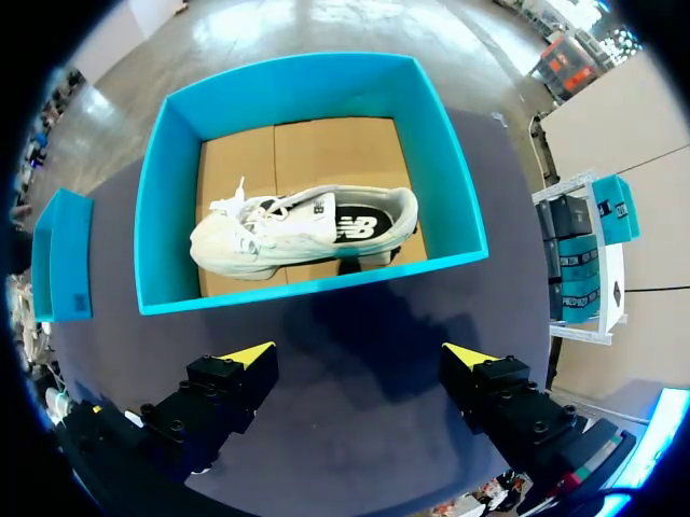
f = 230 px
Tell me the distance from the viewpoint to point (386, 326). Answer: 32.5 centimetres
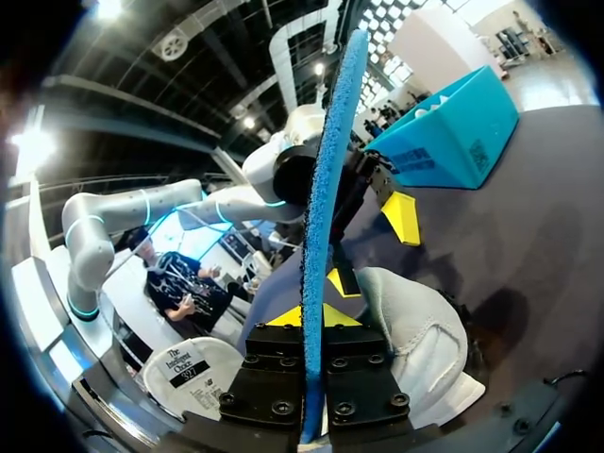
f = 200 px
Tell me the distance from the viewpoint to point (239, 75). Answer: 369.3 centimetres
